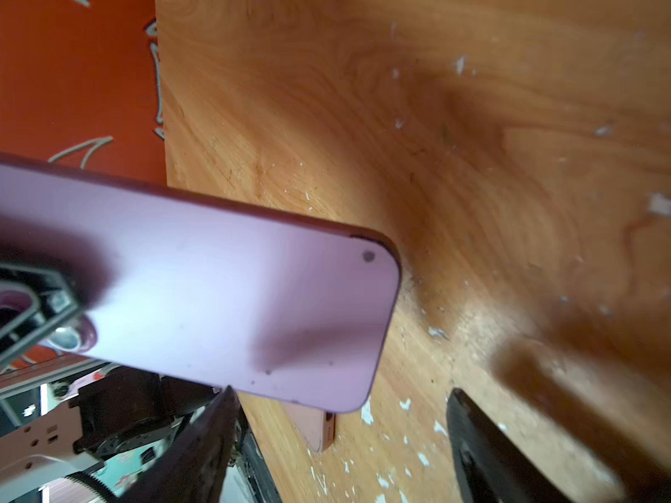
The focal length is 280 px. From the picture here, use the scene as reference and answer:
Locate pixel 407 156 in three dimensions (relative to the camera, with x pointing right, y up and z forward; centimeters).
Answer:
(2.9, 3.5, 11.1)

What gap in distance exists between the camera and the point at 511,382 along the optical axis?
0.096 m

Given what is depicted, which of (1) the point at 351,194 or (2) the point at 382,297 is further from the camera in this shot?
(1) the point at 351,194

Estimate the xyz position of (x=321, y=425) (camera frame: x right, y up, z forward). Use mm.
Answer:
(-9, -105, 186)

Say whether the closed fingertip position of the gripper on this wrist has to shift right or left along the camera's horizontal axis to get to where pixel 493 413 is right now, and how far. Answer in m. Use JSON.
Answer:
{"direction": "right", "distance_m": 0.057}

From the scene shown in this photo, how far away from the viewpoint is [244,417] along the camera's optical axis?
0.372m

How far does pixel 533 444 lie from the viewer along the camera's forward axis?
0.309ft

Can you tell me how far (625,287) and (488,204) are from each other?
1.52 inches

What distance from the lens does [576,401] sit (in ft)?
0.268

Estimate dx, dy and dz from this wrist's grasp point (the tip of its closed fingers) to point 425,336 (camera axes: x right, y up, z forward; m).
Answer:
(0.037, 0.014, 0.025)

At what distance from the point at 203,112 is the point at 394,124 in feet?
0.823

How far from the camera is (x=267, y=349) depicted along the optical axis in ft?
0.320

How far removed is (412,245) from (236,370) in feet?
0.267

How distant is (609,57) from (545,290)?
0.057 m

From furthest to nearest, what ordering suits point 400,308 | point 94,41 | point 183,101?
point 94,41
point 183,101
point 400,308

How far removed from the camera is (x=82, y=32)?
0.371 metres

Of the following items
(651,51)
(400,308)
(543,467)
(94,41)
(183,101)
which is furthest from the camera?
(94,41)

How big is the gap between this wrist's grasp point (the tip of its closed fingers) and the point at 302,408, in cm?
12.5

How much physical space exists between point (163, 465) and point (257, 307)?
0.040m

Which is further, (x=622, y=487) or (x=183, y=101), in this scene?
(x=183, y=101)

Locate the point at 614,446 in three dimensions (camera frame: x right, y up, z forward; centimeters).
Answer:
(7.6, -5.0, 7.7)

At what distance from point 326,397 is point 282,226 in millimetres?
62

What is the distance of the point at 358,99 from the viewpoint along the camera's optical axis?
125 millimetres

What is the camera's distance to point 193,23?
0.868 feet

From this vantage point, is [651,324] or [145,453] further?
[145,453]

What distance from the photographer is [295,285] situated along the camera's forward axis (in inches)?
3.37

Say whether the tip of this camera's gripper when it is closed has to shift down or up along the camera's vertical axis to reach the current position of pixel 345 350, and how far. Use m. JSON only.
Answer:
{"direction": "up", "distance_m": 0.017}
